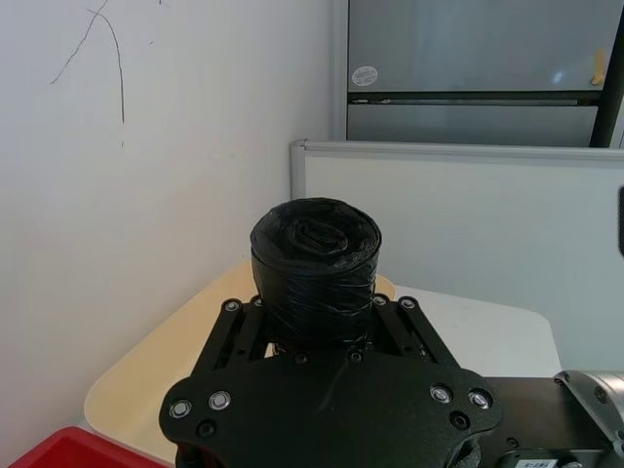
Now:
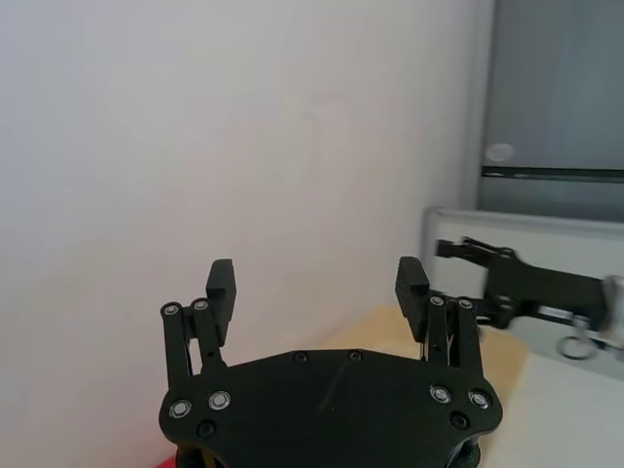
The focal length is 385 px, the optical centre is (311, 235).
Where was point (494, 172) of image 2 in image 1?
[360, 98]
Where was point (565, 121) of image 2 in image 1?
[424, 42]
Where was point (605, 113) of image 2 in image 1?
[459, 34]
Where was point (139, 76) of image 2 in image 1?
out of view
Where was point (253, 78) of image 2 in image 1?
out of view
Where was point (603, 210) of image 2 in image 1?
[457, 134]
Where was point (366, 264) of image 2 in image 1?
[226, 207]
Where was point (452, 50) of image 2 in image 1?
out of view
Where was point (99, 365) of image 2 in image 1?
out of view
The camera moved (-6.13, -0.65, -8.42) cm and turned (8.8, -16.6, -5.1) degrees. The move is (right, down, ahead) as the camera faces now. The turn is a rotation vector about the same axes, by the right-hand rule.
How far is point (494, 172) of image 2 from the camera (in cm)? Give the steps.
Match in image 1: (360, 98)
Lens distortion: small
With the camera's turn undone = (360, 98) rotated by (-8.8, 16.6, 5.1) degrees = (487, 163)
Shift in y = 163 - 172 = -9 px, too small to triangulate
Depth: about 99.0 cm
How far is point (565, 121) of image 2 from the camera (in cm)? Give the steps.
Match in image 1: (424, 42)
Lens distortion: small
With the camera's turn undone = (424, 42) rotated by (-8.8, 16.6, 5.1) degrees = (564, 106)
Shift in y = 106 - 121 = -15 px
Pixels from centre = 106 - 235 = -129 px
Depth = (focal length * move down - pixels from centre * move ahead) / shift = (385 * (-0.65) - (-129) * (-8.42)) / (-15) = (-250.25 - 1086.18) / (-15) = -1336.43 / (-15) = 89.1 cm
